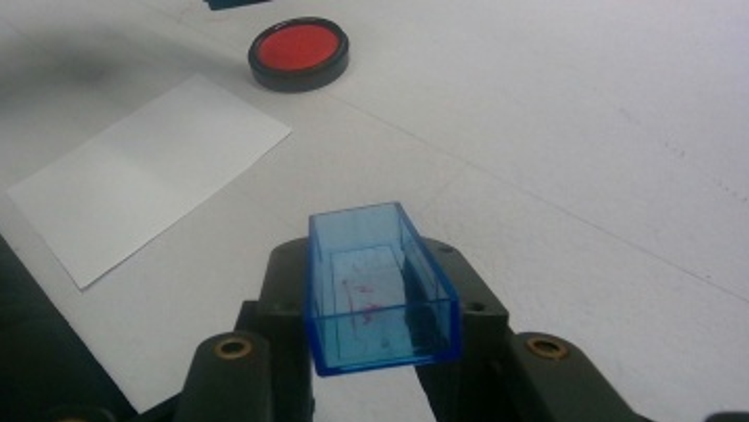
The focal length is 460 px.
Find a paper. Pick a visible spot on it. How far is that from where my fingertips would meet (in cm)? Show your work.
Where the fingertips would meet: at (356, 276), depth ≈ 11.2 cm
Paper: at (105, 199), depth ≈ 26.0 cm
Ahead = object depth − fingertip depth = 26.0 − 11.2 = 14.8 cm
Right of the fingertips ≈ -13.2 cm
Down from the fingertips ≈ -3.5 cm
Distance = √(ahead² + right² + down²) = √(14.8² + (-13.2)² + (-3.5)²) = 20.1 cm
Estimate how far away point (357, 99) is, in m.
0.286
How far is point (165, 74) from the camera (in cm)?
32.5
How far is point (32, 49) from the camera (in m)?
0.367
